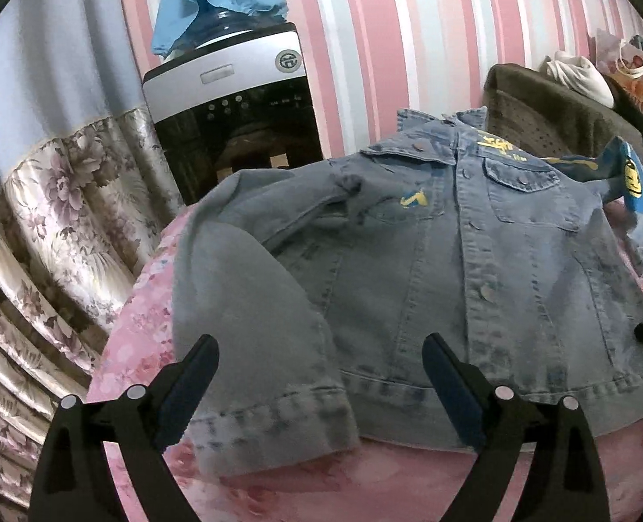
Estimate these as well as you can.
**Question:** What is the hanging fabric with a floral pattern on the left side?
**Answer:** A curtain

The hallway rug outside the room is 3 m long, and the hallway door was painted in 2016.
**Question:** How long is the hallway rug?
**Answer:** The hallway rug is 3 m long.

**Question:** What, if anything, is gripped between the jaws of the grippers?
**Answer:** Nothing is gripped

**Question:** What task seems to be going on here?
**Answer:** Two grippers seem to be getting ready to fold or arrange a jacket.

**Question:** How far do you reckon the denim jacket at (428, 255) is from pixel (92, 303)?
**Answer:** 54.5 centimetres

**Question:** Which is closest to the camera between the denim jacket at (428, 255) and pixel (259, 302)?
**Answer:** pixel (259, 302)

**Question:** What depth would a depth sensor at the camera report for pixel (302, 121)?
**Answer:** 51.5 centimetres

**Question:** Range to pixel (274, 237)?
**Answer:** 25.1 centimetres

